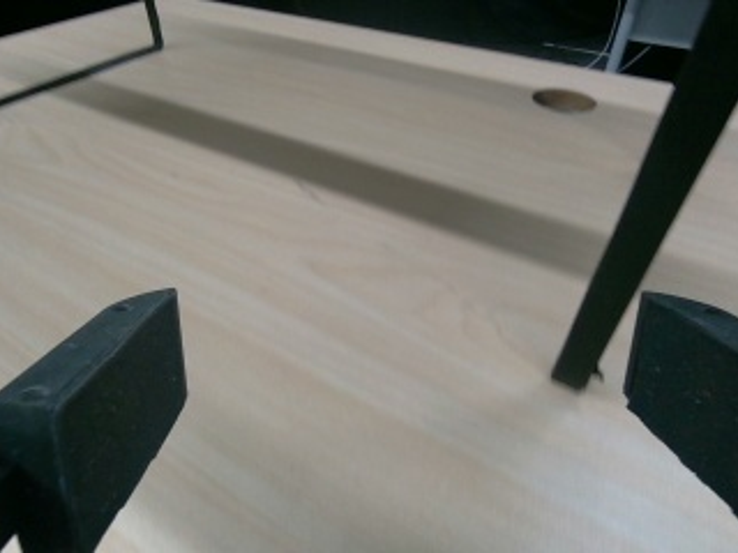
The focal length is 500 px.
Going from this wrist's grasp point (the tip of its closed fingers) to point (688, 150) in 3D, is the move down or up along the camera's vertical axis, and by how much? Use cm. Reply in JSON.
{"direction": "up", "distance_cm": 4.2}

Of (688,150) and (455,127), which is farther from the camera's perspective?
(455,127)

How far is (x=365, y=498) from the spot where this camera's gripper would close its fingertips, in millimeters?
102

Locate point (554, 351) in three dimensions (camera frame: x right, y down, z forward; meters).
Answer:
(0.087, 0.035, 0.237)

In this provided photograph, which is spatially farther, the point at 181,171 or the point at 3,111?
the point at 3,111

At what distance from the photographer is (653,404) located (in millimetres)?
89

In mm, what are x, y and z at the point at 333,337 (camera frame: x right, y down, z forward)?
(-17, 29, 241)

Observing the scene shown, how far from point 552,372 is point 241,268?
0.169 metres

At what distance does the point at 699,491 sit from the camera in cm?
18.6

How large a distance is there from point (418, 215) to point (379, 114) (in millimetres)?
159

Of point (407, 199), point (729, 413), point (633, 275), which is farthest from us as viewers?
point (407, 199)

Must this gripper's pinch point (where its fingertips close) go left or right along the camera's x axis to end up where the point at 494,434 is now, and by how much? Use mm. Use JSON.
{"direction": "right", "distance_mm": 44}

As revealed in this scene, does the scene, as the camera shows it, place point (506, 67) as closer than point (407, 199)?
No

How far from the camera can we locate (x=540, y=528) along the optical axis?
0.573 feet

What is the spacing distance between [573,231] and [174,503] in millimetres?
259

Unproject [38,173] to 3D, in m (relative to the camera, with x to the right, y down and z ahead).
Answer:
(-0.240, -0.075, 0.355)

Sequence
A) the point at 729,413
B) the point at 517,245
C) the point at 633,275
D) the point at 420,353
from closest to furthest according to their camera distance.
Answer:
the point at 729,413
the point at 633,275
the point at 420,353
the point at 517,245

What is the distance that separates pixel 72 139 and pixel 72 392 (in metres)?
0.415

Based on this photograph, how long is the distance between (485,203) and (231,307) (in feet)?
0.581

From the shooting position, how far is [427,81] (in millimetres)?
501

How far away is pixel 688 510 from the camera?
18.1cm

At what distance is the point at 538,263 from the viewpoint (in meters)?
0.285

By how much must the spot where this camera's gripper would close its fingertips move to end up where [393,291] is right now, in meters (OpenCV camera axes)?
(0.007, 0.001, 0.153)

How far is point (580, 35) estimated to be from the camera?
2.129 metres

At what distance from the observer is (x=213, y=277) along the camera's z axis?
27.2 cm

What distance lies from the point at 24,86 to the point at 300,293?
42.9cm

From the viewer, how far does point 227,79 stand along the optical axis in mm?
502
